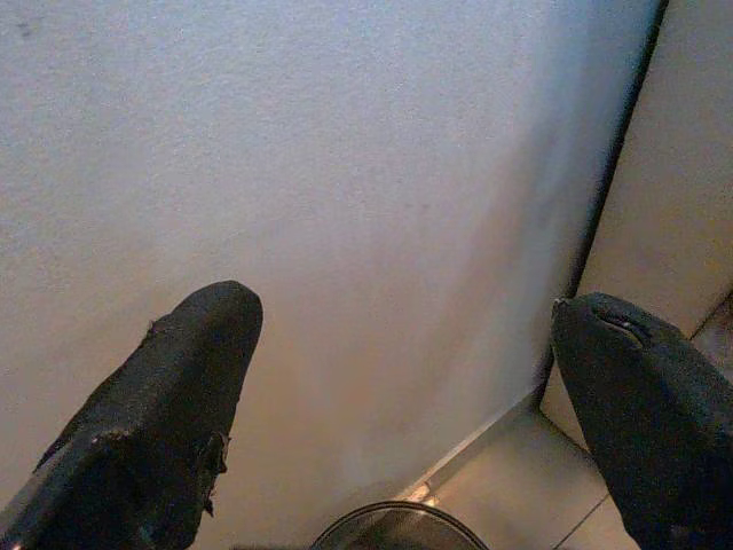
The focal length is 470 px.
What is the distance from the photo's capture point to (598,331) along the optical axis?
0.275 feet

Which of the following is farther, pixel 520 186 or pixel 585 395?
pixel 520 186

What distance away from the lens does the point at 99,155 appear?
18.0 centimetres

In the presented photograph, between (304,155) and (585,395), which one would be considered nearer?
(585,395)

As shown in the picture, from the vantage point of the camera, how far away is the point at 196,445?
7.1 cm

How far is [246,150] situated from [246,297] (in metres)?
0.140

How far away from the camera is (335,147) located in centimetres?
25.2

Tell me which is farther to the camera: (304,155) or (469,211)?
(469,211)

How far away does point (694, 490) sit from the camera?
0.203ft

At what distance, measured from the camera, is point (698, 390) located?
0.214 ft

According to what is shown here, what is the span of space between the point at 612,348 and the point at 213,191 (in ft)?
0.616

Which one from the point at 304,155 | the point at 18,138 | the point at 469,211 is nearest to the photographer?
the point at 18,138

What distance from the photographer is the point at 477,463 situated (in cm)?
84.9

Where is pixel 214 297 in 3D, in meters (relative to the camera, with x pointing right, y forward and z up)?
(-0.030, 0.090, -0.003)

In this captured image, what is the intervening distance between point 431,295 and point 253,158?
0.237m

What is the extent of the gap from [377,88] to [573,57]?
0.195m

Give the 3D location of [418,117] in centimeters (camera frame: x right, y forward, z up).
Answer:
(2.9, 28.4, 9.9)

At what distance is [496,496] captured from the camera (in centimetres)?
81.7

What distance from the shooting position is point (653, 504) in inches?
2.75

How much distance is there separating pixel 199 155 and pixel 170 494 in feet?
0.557

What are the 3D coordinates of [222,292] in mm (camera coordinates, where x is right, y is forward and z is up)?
(-30, 94, -3)

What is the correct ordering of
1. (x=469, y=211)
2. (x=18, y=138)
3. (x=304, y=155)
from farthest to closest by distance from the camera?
(x=469, y=211) → (x=304, y=155) → (x=18, y=138)

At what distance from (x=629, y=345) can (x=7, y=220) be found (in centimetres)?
20.5
